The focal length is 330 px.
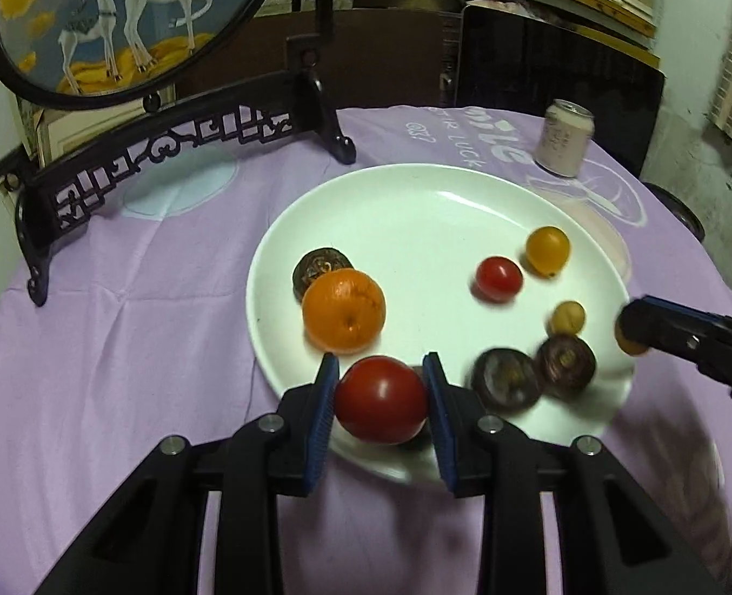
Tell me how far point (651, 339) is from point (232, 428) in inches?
8.13

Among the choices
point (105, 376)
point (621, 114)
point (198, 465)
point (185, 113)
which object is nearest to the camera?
point (198, 465)

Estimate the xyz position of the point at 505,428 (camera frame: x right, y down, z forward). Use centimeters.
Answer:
(3.6, 3.4, 7.6)

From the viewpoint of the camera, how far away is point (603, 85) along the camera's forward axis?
0.770 meters

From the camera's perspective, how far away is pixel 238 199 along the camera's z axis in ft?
0.983

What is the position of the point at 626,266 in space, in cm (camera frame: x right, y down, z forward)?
(24.6, -2.5, 24.3)

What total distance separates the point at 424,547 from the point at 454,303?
0.152m

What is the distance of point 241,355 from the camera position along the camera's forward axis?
0.189 m

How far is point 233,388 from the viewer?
0.176 m

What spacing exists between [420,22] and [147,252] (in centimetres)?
96.3

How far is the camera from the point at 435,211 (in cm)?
27.0

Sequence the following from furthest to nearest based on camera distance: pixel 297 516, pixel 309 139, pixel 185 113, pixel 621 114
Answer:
pixel 621 114, pixel 309 139, pixel 185 113, pixel 297 516

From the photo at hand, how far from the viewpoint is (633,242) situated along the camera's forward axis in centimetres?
26.6

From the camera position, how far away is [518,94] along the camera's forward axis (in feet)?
2.736

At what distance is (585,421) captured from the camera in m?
0.142

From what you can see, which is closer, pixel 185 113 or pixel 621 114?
pixel 185 113

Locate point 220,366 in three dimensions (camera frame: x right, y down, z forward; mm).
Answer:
(-88, 43, 186)

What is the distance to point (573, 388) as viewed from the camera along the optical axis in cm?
15.6

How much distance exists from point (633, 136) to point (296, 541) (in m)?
1.596

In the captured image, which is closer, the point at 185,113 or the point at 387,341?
the point at 387,341

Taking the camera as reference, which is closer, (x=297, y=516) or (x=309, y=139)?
(x=297, y=516)

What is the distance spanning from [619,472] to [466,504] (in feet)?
0.372

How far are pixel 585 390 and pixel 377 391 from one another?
0.143 metres
